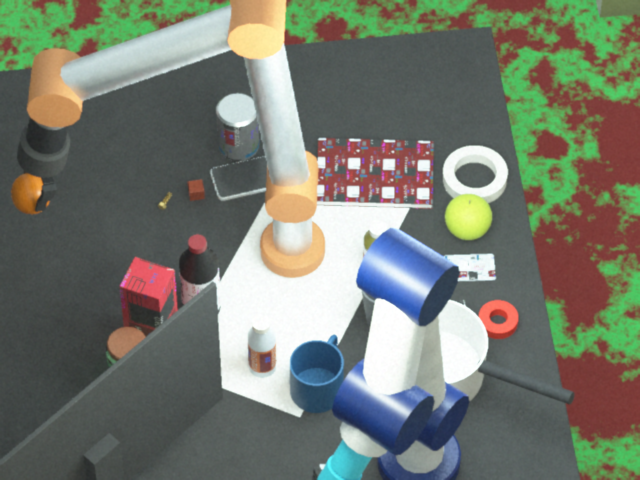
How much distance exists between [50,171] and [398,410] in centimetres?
85.0

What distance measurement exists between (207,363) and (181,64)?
47.8cm

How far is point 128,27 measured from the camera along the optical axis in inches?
243.73

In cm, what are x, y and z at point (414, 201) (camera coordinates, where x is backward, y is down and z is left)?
(-485.7, -6.8, -16.6)

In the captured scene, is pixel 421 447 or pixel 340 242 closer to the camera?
pixel 421 447

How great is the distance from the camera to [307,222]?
185.17 inches

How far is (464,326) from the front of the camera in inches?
183.82

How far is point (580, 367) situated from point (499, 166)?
90.1 cm

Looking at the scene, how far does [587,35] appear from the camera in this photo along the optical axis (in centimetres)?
617.6

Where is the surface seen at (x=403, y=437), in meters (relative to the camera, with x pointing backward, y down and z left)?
(-4.070, 0.291, -0.123)

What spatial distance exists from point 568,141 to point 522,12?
0.37 meters

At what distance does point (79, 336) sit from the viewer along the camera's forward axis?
4.71 metres

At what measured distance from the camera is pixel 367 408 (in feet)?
13.31

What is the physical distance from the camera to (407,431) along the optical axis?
13.358ft

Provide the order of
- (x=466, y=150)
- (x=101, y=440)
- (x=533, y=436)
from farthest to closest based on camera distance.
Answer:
(x=466, y=150)
(x=533, y=436)
(x=101, y=440)

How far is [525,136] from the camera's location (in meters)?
6.01

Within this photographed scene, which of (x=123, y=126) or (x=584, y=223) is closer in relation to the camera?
(x=123, y=126)
